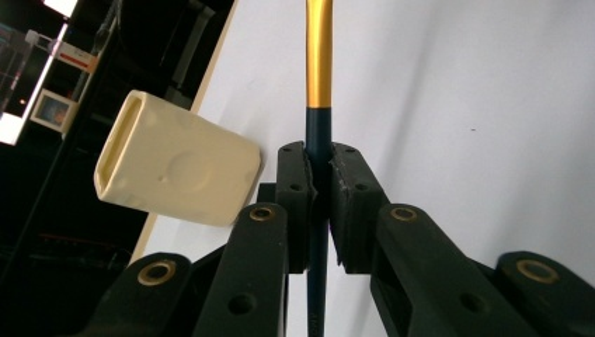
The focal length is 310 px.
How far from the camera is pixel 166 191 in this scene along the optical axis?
8.74 inches

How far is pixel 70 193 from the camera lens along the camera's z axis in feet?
4.767

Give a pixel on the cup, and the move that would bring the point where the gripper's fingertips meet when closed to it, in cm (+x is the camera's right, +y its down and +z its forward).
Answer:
[176,169], offset (-9.8, -0.2, 11.0)

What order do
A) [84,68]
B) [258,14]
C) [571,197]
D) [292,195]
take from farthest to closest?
1. [84,68]
2. [258,14]
3. [571,197]
4. [292,195]

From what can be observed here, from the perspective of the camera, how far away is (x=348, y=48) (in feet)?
0.787

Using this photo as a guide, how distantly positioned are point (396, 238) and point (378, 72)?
16.9 cm

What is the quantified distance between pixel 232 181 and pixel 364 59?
5.54 inches

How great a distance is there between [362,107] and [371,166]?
46 millimetres

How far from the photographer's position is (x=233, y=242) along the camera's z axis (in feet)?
0.211

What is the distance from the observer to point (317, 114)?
8.6cm

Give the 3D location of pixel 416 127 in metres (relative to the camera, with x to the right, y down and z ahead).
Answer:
(0.068, -0.024, 0.175)

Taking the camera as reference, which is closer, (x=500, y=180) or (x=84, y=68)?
(x=500, y=180)

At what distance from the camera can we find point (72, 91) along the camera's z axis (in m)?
1.354

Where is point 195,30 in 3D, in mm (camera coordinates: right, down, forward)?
(-550, -749, 1639)

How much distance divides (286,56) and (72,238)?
5.519 feet

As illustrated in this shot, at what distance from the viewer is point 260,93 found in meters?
0.322

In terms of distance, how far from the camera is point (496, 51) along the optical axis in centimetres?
15.5

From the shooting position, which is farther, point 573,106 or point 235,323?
point 573,106
